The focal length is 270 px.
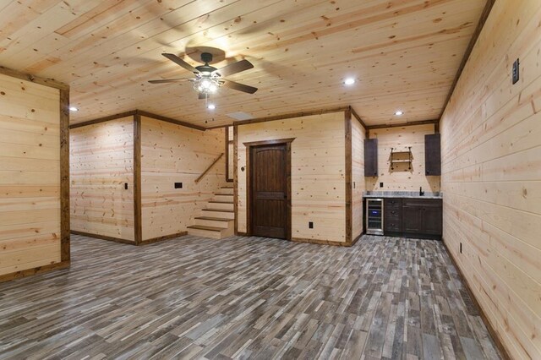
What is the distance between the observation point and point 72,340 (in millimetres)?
2180

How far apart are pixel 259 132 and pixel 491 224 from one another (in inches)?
187

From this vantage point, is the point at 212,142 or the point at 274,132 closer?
the point at 274,132

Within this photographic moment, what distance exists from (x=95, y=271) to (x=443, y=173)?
6.49 metres

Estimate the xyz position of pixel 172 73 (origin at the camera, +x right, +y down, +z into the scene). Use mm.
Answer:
(-1304, -1428, 3654)

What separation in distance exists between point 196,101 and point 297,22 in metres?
2.95

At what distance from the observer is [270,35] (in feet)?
8.95

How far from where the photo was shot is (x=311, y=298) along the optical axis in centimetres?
296

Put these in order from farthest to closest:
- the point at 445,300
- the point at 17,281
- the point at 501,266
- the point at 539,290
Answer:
the point at 17,281
the point at 445,300
the point at 501,266
the point at 539,290

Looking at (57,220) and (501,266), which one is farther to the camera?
(57,220)

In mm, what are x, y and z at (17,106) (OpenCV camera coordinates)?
(-3335, -963, 3605)

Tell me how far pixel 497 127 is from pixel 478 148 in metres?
0.59

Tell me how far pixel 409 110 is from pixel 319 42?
3523 mm

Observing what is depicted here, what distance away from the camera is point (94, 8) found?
7.54 feet

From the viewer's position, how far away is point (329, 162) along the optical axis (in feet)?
18.0

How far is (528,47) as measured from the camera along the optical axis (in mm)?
1596

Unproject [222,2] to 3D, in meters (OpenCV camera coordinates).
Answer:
(-0.38, -1.43, 2.20)

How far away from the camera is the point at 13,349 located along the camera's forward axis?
6.81 feet

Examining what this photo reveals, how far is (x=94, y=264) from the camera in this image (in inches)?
165

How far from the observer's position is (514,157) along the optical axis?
180 cm

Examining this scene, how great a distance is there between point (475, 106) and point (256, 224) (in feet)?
15.1

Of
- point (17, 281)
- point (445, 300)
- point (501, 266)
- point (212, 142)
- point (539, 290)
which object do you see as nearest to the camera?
point (539, 290)
